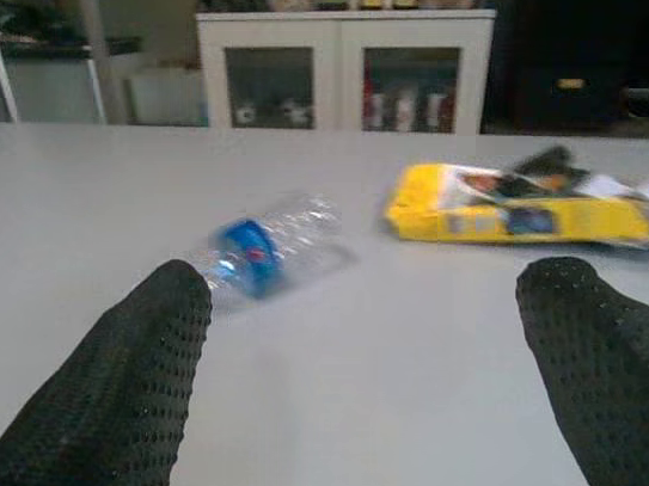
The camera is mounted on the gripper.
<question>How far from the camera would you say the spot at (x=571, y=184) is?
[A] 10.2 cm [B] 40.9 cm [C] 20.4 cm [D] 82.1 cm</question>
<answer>B</answer>
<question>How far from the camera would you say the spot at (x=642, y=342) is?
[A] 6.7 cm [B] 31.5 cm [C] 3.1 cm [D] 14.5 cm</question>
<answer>A</answer>
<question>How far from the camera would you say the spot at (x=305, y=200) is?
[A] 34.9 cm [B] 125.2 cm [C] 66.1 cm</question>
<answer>A</answer>
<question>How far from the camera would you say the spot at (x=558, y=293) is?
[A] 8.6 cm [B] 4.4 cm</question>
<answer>A</answer>
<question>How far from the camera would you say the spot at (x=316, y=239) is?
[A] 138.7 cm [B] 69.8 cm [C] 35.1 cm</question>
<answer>C</answer>
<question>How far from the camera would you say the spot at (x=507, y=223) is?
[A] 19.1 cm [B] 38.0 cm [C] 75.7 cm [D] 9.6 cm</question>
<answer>B</answer>
